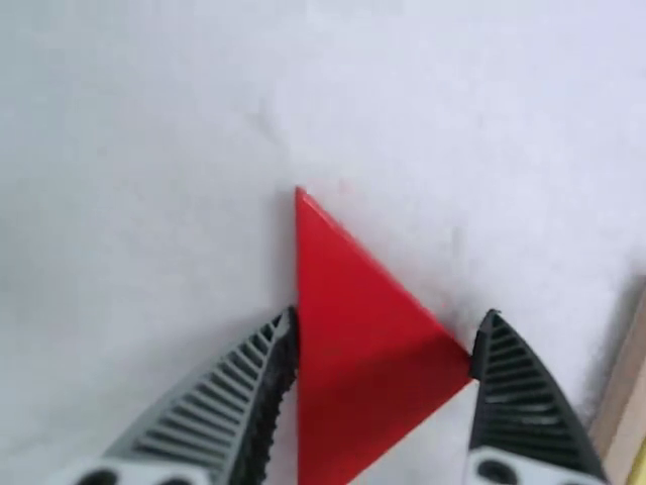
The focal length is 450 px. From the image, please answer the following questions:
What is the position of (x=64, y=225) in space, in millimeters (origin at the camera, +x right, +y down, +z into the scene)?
(-63, -4, 112)

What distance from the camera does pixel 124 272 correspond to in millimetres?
116

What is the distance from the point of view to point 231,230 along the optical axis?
0.112m

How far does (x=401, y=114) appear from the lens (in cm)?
10.5

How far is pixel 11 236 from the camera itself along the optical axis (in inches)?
4.45

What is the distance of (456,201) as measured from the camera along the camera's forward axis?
0.113 meters

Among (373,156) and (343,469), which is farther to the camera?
(343,469)

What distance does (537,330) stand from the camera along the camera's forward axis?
0.407ft

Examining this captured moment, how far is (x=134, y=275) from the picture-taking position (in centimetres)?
11.6

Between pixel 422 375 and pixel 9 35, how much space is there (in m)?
0.127

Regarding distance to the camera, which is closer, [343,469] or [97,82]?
[97,82]

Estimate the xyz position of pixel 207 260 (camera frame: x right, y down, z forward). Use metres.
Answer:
(-0.029, 0.004, 0.115)

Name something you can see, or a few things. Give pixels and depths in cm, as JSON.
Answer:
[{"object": "red triangle", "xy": [353, 334], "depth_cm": 11.9}]

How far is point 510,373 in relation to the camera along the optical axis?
0.320 feet

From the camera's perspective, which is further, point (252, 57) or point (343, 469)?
point (343, 469)

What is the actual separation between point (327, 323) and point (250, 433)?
0.038 m

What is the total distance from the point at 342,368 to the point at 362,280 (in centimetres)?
2.5

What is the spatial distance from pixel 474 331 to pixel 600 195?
0.047 metres
